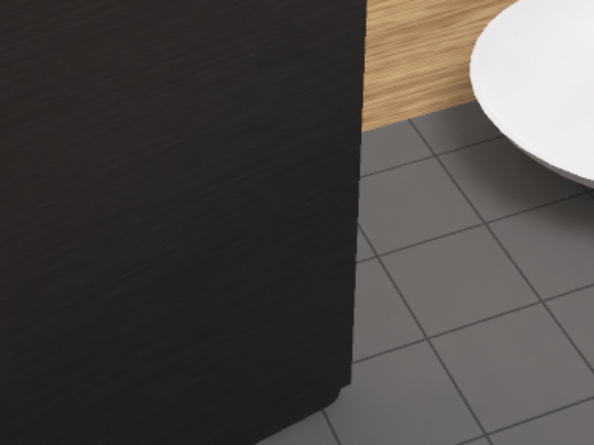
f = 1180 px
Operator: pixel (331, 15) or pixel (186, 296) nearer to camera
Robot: pixel (331, 15)
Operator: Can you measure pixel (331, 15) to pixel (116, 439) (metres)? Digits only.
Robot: 0.153
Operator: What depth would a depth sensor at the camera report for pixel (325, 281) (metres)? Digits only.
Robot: 0.370
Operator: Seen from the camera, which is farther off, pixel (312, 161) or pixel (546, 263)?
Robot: pixel (546, 263)
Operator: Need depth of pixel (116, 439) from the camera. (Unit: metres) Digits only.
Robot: 0.366
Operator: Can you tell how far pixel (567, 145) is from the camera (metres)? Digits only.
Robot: 0.518
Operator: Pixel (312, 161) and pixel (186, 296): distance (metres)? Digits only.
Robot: 0.053
